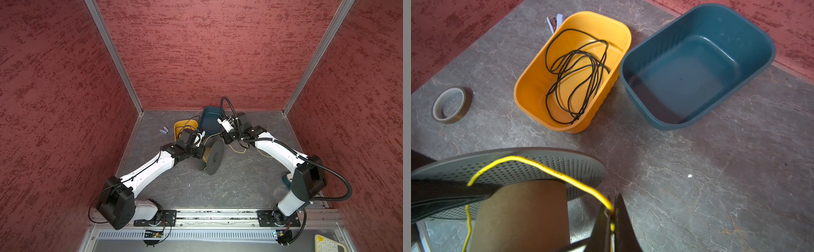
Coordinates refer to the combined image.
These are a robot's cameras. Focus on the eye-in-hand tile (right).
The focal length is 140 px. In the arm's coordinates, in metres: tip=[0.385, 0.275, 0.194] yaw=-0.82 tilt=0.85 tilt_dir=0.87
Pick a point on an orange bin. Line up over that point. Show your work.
Orange bin: at (532, 87)
Going straight down, the gripper lands at: (622, 189)
Gap right in the picture ≈ -0.184 m
Gap up in the picture ≈ 0.193 m
Picture right, in the arm's axes = (cos(yaw), sin(yaw)) = (cos(-0.82), sin(-0.82)) = (0.682, -0.731)
Picture up, in the arm's axes = (-sin(yaw), cos(yaw)) = (0.731, 0.682)
Move = gap right × picture right + gap up × picture up = -0.184 × (0.682, -0.731) + 0.193 × (0.731, 0.682) = (0.016, 0.266) m
New position = tip + move = (0.385, 0.275) + (0.016, 0.266) = (0.401, 0.541) m
Length of the move = √(0.016² + 0.266²) = 0.266 m
Lined up before moving (within 0.02 m)? 0.266 ≥ 0.02, so no
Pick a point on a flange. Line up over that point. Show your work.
Flange: at (556, 160)
Going straight down, the gripper lands at: (622, 189)
Gap right in the picture ≈ -0.050 m
Gap up in the picture ≈ 0.030 m
Picture right, in the arm's axes = (cos(yaw), sin(yaw)) = (cos(-0.82), sin(-0.82)) = (0.682, -0.731)
Picture up, in the arm's axes = (-sin(yaw), cos(yaw)) = (0.731, 0.682)
Move = gap right × picture right + gap up × picture up = -0.050 × (0.682, -0.731) + 0.030 × (0.731, 0.682) = (-0.012, 0.057) m
New position = tip + move = (0.385, 0.275) + (-0.012, 0.057) = (0.373, 0.332) m
Length of the move = √((-0.012)² + 0.057²) = 0.058 m
Lined up before moving (within 0.02 m)? 0.058 ≥ 0.02, so no
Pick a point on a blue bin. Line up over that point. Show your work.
Blue bin: at (650, 44)
Going straight down, the gripper lands at: (622, 189)
Gap right in the picture ≈ 0.070 m
Gap up in the picture ≈ 0.248 m
Picture right, in the arm's axes = (cos(yaw), sin(yaw)) = (cos(-0.82), sin(-0.82)) = (0.682, -0.731)
Picture up, in the arm's axes = (-sin(yaw), cos(yaw)) = (0.731, 0.682)
Move = gap right × picture right + gap up × picture up = 0.070 × (0.682, -0.731) + 0.248 × (0.731, 0.682) = (0.229, 0.118) m
New position = tip + move = (0.385, 0.275) + (0.229, 0.118) = (0.614, 0.393) m
Length of the move = √(0.229² + 0.118²) = 0.258 m
Lined up before moving (within 0.02 m)? 0.258 ≥ 0.02, so no
